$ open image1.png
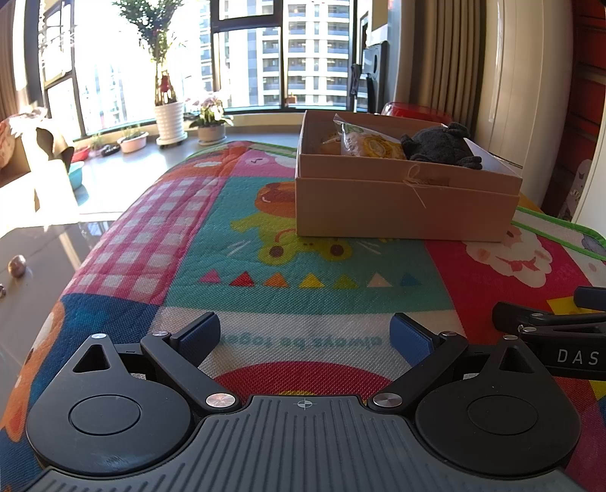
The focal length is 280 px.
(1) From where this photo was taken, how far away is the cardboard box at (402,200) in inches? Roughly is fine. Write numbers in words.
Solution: Eight inches.
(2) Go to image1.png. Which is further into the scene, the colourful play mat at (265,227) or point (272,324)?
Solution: The colourful play mat at (265,227).
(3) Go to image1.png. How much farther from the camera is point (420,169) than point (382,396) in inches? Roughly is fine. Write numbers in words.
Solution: Five inches.
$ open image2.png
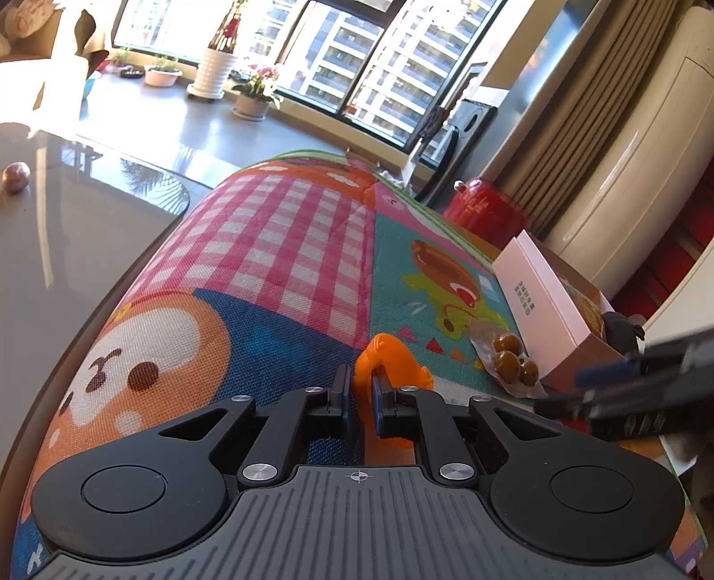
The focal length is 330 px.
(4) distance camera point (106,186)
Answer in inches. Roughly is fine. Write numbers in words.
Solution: Fourteen inches.
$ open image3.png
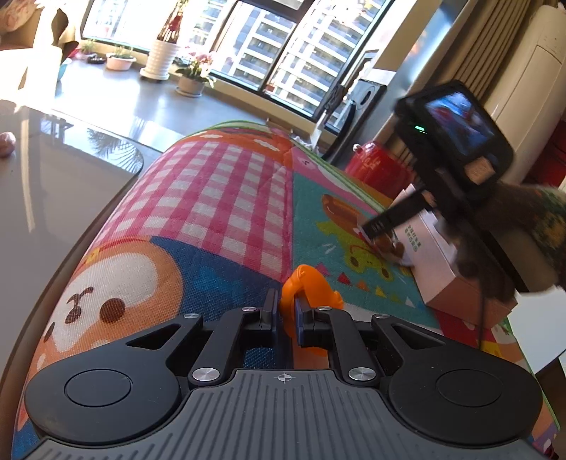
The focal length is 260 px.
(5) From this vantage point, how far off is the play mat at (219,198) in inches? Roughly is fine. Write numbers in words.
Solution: Nine inches.
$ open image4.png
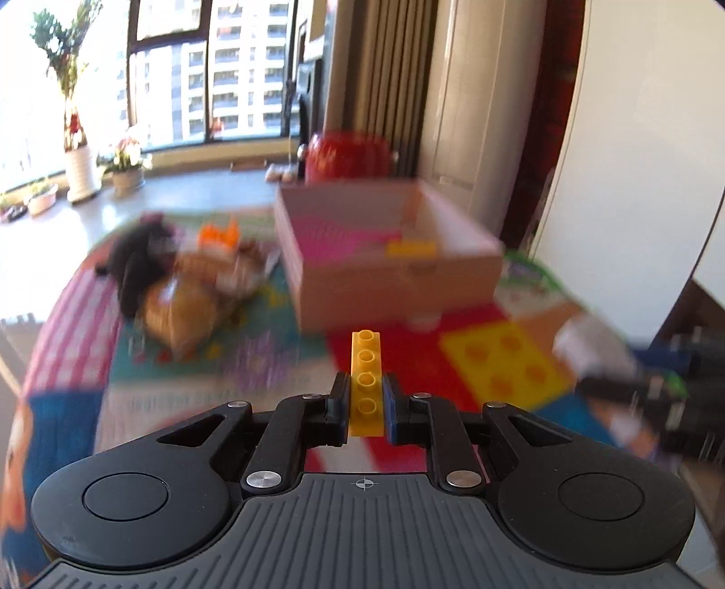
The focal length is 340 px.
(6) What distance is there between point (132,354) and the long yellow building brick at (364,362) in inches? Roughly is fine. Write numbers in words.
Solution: Nine inches.
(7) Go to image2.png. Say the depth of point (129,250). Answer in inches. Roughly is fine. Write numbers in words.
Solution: Twelve inches.
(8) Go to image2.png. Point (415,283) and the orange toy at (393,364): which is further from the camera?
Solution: Point (415,283).
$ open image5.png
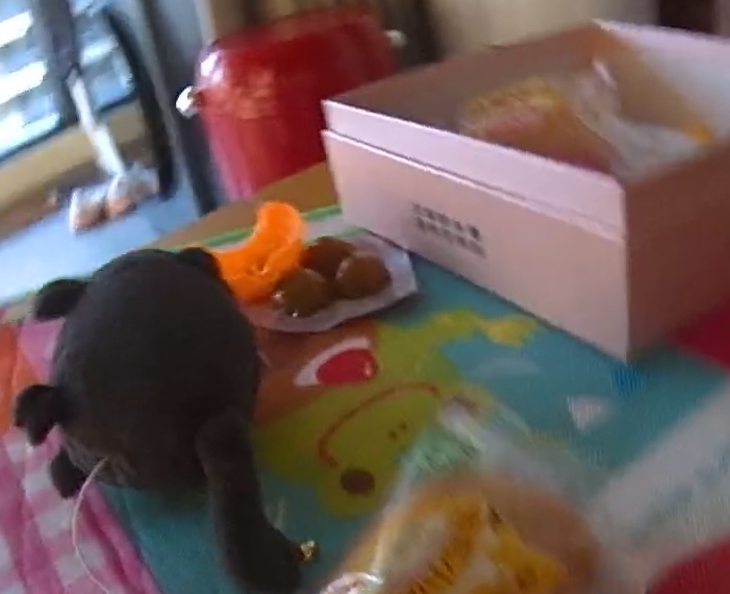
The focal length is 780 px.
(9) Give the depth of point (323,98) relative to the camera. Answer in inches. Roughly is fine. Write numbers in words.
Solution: Thirty-eight inches.
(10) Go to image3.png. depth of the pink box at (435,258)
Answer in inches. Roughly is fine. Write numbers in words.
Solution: Eleven inches.
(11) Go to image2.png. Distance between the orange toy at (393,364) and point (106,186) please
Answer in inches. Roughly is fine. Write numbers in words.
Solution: Nineteen inches.
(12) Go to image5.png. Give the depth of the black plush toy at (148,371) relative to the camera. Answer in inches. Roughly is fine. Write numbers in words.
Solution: Nine inches.
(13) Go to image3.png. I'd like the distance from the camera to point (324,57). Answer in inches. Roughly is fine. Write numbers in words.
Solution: Ninety-one inches.
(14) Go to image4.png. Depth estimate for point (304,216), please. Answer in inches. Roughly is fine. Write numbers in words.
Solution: Sixteen inches.
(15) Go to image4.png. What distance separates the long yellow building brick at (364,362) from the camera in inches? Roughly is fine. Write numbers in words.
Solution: Five inches.
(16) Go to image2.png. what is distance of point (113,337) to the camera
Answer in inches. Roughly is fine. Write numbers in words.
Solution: Six inches.
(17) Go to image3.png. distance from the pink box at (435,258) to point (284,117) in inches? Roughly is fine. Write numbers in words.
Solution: One hundred three inches.
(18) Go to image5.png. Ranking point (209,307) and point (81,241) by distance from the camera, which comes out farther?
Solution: Point (81,241).
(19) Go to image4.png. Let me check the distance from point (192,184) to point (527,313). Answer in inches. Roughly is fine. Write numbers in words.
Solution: Ninety-five inches.
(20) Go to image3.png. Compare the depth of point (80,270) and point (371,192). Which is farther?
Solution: Point (371,192).
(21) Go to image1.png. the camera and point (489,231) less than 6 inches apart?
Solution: Nope.
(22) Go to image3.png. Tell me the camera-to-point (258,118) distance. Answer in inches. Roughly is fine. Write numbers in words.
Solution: Ninety-seven inches.
